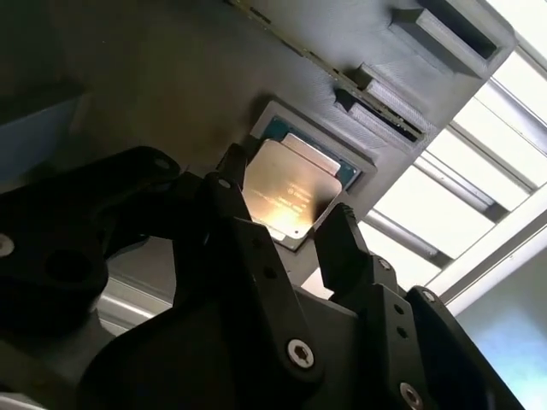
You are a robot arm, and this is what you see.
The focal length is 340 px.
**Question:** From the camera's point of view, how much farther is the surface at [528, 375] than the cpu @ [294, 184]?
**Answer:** Around 0.11 metres

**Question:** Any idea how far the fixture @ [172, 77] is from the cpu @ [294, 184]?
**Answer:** Around 0.07 metres

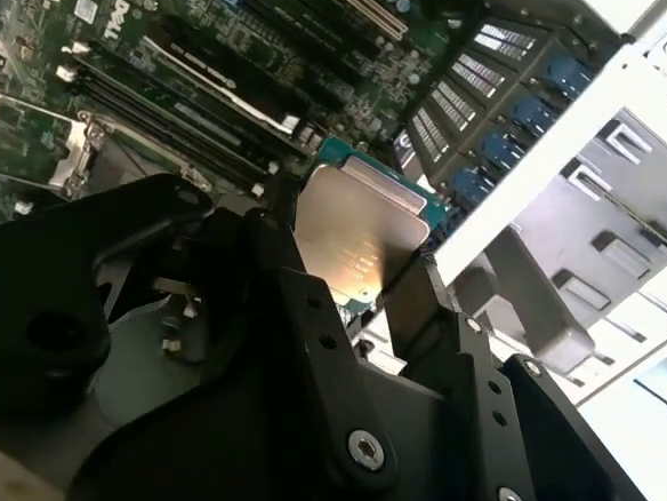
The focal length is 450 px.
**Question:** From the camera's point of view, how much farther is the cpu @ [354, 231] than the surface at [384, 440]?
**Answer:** Around 0.08 metres

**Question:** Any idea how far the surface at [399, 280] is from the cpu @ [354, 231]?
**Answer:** Around 0.02 metres

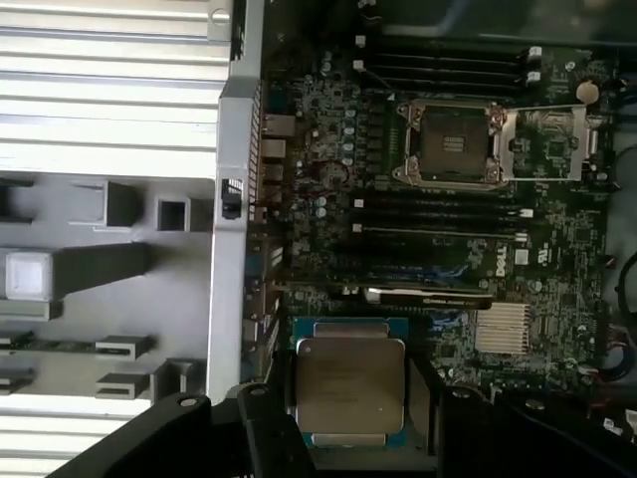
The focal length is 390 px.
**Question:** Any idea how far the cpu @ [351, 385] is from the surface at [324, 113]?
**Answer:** Around 0.25 metres

